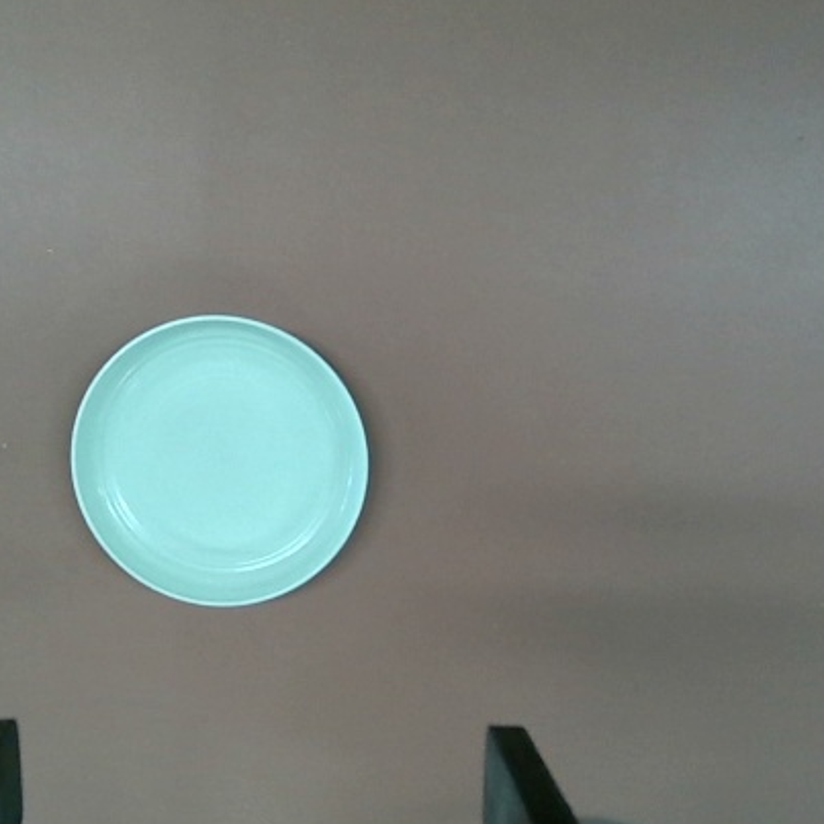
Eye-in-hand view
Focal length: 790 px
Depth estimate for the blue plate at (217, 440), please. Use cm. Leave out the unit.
54.2
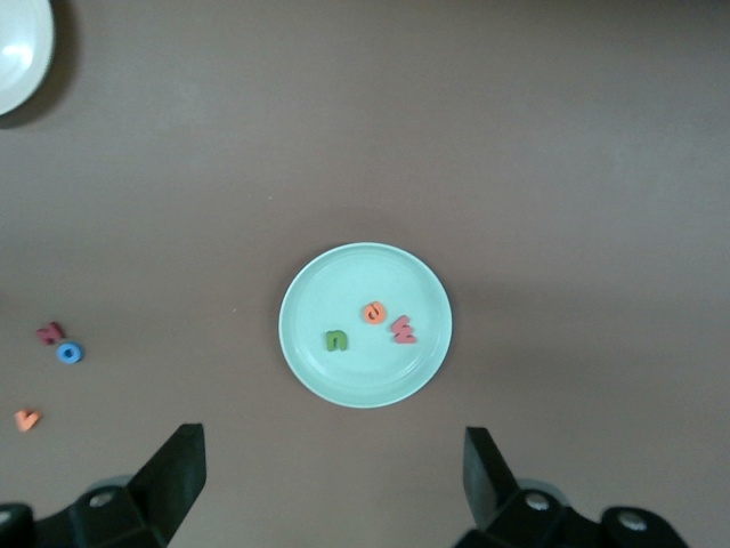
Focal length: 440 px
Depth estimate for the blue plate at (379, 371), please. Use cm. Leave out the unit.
53.8
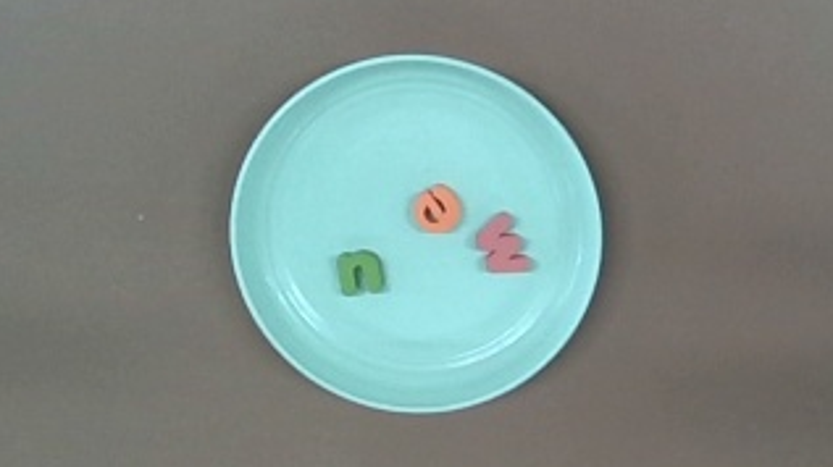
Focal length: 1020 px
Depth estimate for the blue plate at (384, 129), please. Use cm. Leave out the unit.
54.8
